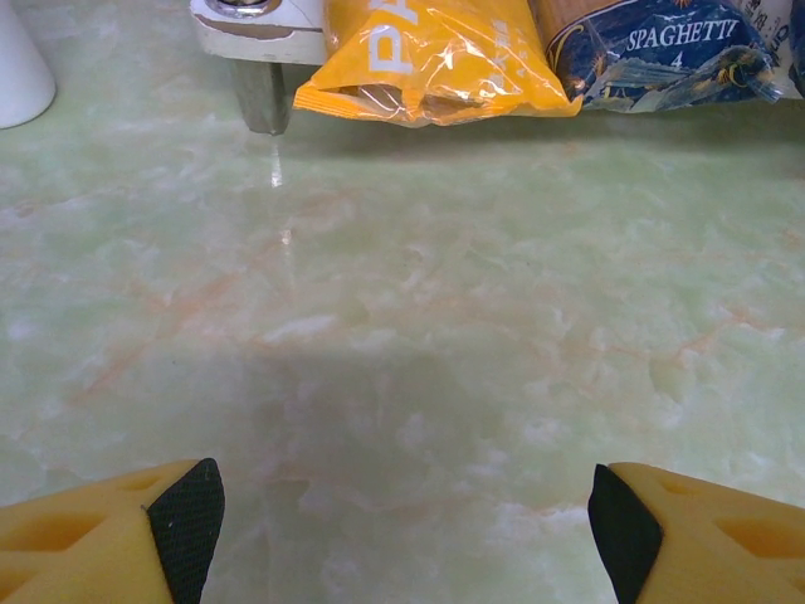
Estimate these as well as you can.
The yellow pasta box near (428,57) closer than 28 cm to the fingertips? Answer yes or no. yes
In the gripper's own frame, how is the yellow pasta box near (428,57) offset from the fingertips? Go 0.5 cm right, 6.4 cm up and 10.1 cm forward.
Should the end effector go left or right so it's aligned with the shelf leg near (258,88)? For the shelf leg near (258,88), it's left.
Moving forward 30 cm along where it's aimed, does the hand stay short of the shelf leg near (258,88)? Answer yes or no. no
